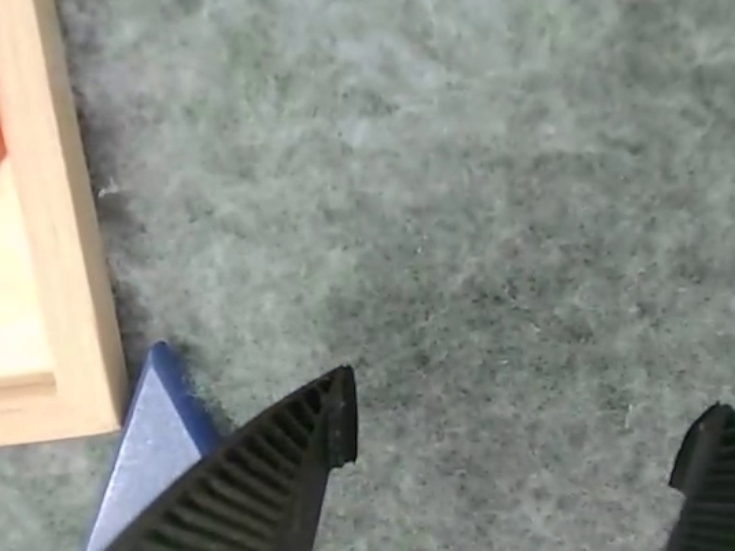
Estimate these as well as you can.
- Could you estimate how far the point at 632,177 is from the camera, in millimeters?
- 127 mm
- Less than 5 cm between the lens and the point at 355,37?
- No
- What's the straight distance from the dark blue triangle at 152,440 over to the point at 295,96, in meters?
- 0.076 m
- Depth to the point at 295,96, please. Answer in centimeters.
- 12.5 cm
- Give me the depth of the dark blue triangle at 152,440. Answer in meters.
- 0.130 m
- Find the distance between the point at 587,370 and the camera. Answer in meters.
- 0.134 m
